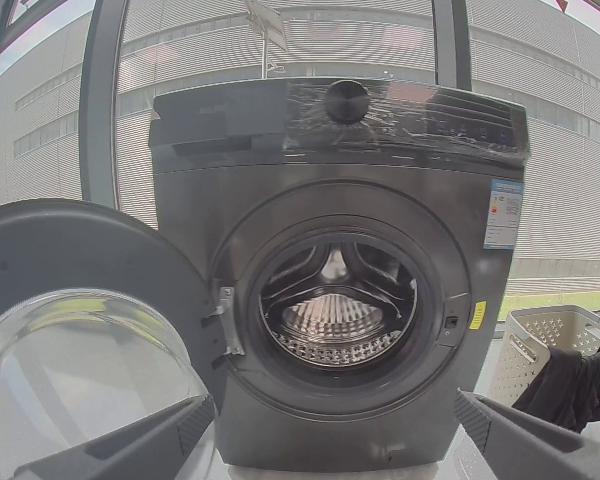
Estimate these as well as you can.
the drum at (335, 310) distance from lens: 715 mm.
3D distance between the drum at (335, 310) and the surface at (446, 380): 367 mm.
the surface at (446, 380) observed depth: 404 mm.
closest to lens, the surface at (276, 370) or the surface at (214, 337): The surface at (214, 337).
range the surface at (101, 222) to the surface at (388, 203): 353 mm.
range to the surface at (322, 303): 719 mm.
